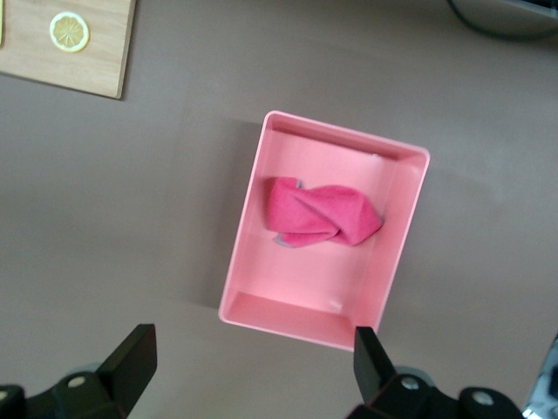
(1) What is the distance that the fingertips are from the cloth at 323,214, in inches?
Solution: 14.9
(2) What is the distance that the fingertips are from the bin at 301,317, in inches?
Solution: 16.9
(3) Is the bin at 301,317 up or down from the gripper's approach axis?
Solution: down
